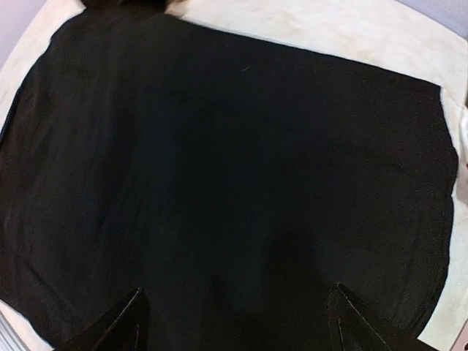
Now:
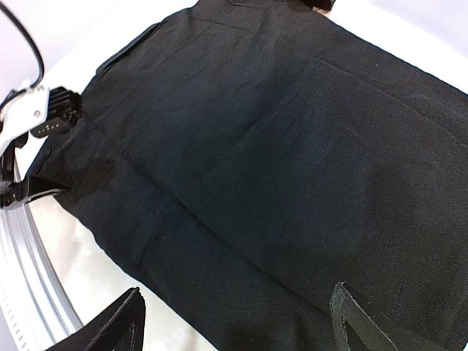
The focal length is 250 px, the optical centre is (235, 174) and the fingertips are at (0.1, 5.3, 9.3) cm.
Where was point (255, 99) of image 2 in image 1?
[101, 186]
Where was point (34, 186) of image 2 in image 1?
out of view
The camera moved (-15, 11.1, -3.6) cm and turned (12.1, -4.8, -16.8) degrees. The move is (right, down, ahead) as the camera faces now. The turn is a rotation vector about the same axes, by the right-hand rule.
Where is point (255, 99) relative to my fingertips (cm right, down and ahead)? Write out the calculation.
Same point in image 1: (101, 186)
Lens distortion: too large to triangulate
Depth ≈ 28.6 cm
Right of the camera ≈ 2.4 cm
Down from the camera ≈ -8.9 cm
From the fingertips = (right, down, depth) - fingertips = (2.4, -8.9, 28.6) - (0.1, 5.3, 9.3) = (2.3, -14.2, 19.3) cm
Between the fingers? no
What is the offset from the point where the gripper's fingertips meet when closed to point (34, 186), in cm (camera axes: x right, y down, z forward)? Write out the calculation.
Same point in image 1: out of view, so can't triangulate
Depth ≈ 19.2 cm
Right of the camera ≈ -19.9 cm
Down from the camera ≈ 1.1 cm
From the fingertips = (right, down, depth) - fingertips = (-19.9, 1.1, 19.2) - (0.1, 5.3, 9.3) = (-20.0, -4.2, 9.9) cm
Between the fingers? no
